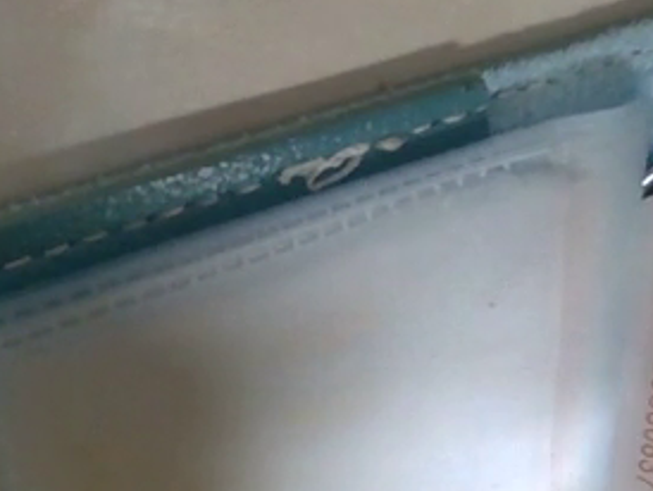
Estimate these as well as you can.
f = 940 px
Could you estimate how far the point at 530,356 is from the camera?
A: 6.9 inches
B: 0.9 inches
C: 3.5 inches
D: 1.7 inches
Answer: C: 3.5 inches
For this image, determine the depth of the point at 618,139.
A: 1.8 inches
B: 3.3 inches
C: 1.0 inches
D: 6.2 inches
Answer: B: 3.3 inches
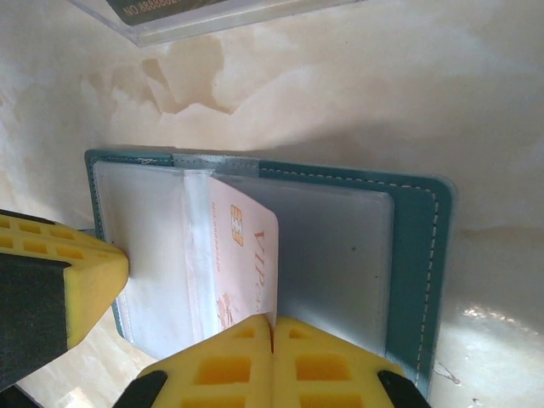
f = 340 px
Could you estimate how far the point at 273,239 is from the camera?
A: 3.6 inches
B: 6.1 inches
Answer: A: 3.6 inches
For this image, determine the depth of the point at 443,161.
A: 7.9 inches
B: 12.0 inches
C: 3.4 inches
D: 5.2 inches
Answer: C: 3.4 inches
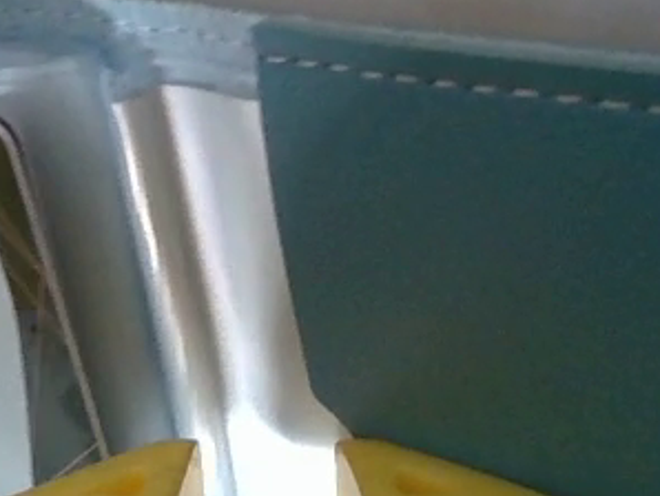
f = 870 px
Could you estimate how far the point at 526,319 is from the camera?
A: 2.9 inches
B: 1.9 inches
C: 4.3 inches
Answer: A: 2.9 inches
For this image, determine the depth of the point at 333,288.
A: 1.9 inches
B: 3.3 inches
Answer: B: 3.3 inches
